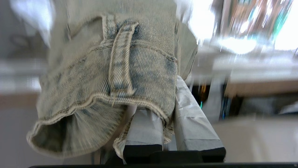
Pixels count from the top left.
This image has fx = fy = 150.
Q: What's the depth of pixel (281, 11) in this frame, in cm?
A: 52.6
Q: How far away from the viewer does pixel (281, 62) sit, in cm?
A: 62.0
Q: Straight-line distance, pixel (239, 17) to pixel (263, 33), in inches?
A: 4.9
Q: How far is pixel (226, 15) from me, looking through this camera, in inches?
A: 18.8
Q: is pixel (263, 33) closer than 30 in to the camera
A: yes
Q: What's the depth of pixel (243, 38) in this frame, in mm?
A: 522
